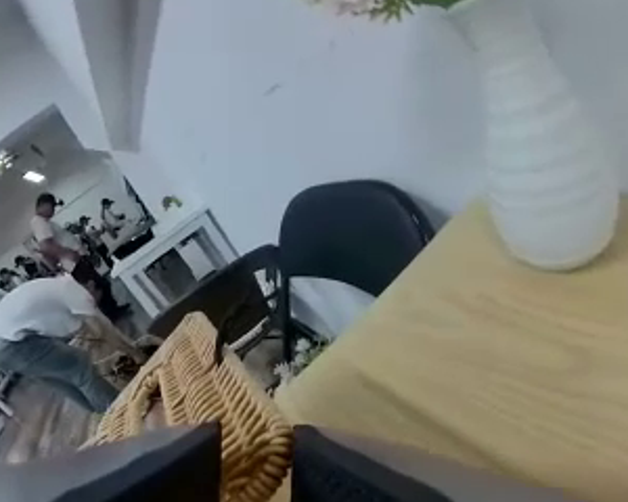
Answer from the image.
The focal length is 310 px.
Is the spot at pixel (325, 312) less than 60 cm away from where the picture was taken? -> no
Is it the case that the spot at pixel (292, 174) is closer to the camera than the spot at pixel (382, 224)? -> no
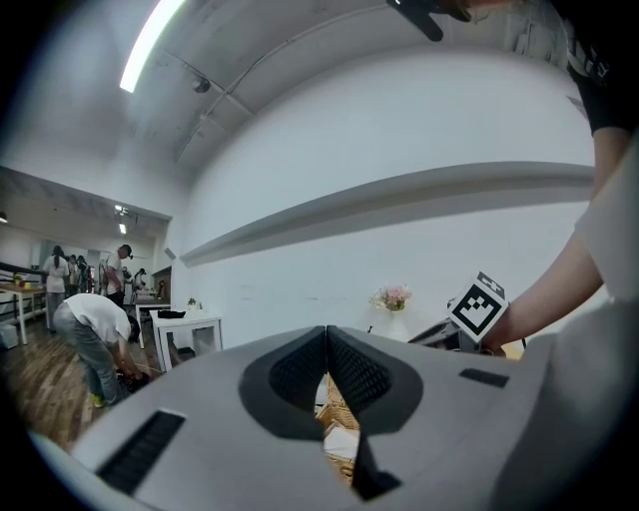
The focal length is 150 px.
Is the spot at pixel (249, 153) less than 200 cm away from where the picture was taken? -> yes
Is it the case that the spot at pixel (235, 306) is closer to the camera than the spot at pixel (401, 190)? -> no
